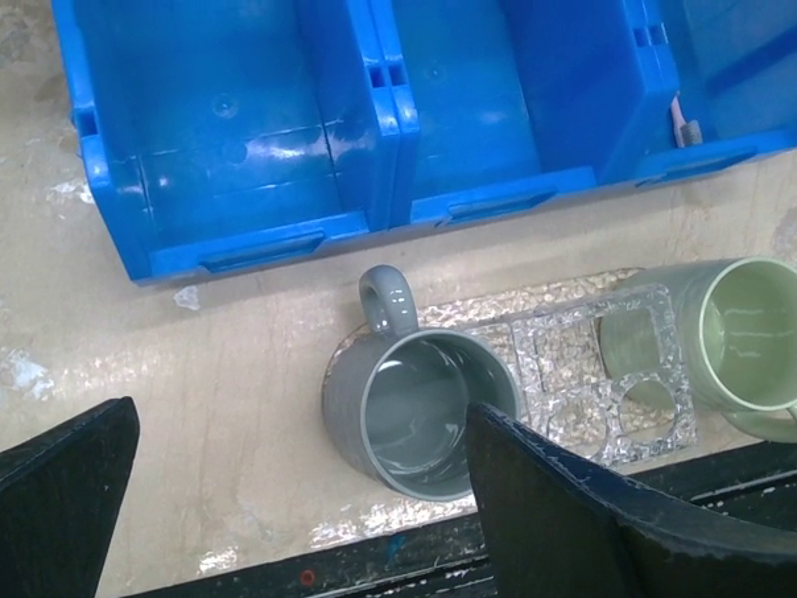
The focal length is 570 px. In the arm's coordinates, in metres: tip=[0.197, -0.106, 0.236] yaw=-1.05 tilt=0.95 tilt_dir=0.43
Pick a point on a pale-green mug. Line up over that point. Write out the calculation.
Pale-green mug: pixel (750, 310)
Going straight down, the gripper lands at: (269, 394)
Gap right in the picture: about 0.311 m
Gap up in the picture: about 0.057 m
Picture right, in the arm's axes = (cos(yaw), sin(yaw)) = (cos(-1.05), sin(-1.05)) = (0.498, -0.867)
Picture up, in the arm's axes = (-sin(yaw), cos(yaw)) = (0.867, 0.498)
Move = gap right * picture right + gap up * picture up = 0.311 * (0.498, -0.867) + 0.057 * (0.867, 0.498) = (0.204, -0.241) m
New position = tip + move = (0.197, -0.106) + (0.204, -0.241) = (0.401, -0.347) m
Length of the move = sqrt(0.204^2 + (-0.241)^2) = 0.316 m
Lined up to begin with (within 0.02 m)? 0.316 >= 0.02, so no
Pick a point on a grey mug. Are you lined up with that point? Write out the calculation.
Grey mug: pixel (412, 372)
Going straight down, the gripper lands at: (269, 394)
Gap right in the picture: about 0.094 m
Gap up in the picture: about 0.015 m
Picture right, in the arm's axes = (cos(yaw), sin(yaw)) = (cos(-1.05), sin(-1.05)) = (0.498, -0.867)
Picture up, in the arm's axes = (-sin(yaw), cos(yaw)) = (0.867, 0.498)
Move = gap right * picture right + gap up * picture up = 0.094 * (0.498, -0.867) + 0.015 * (0.867, 0.498) = (0.060, -0.074) m
New position = tip + move = (0.197, -0.106) + (0.060, -0.074) = (0.257, -0.180) m
Length of the move = sqrt(0.060^2 + (-0.074)^2) = 0.095 m
Lined up (within 0.02 m)? 0.095 >= 0.02, so no
